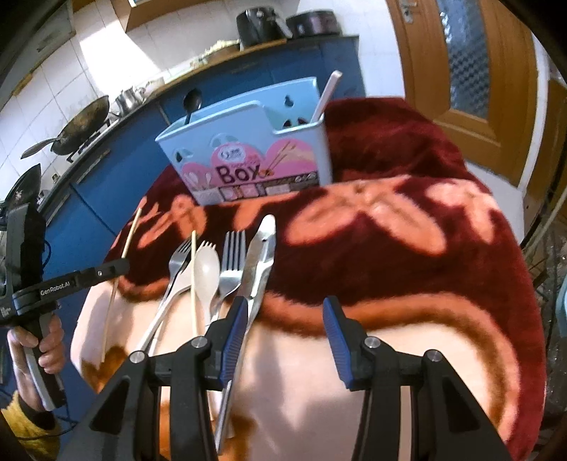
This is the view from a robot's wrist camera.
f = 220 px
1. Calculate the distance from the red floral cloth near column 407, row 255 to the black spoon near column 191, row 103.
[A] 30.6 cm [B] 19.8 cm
[A]
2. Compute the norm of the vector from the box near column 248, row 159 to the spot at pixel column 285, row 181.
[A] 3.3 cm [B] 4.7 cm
[B]
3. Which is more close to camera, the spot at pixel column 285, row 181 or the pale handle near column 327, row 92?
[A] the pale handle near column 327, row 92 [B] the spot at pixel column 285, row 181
[A]
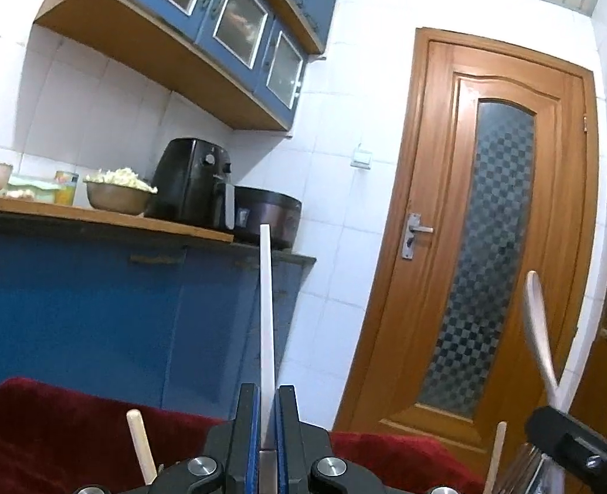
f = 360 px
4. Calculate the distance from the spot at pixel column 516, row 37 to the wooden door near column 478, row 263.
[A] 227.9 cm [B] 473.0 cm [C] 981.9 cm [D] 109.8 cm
[D]
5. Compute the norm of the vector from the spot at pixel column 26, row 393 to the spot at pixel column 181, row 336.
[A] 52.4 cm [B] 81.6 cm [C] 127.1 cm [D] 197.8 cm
[A]
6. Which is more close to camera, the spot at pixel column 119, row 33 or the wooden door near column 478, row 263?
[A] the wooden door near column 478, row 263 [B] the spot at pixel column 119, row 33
[B]
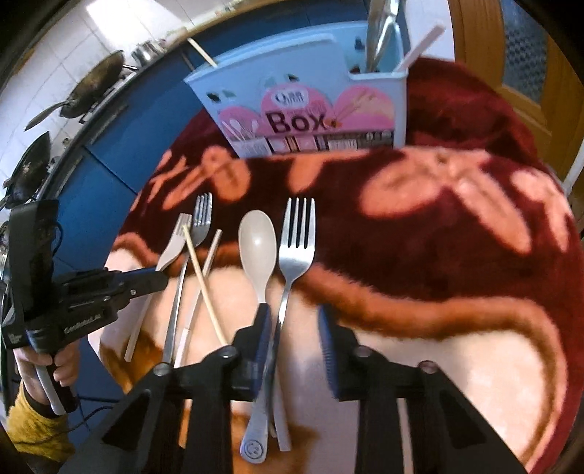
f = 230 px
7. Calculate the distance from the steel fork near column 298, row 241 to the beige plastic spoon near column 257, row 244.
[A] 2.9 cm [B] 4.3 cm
[A]
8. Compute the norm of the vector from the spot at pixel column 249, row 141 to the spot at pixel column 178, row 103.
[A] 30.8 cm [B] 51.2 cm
[B]
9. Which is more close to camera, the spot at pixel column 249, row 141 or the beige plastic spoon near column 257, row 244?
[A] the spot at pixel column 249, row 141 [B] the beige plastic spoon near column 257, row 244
[B]
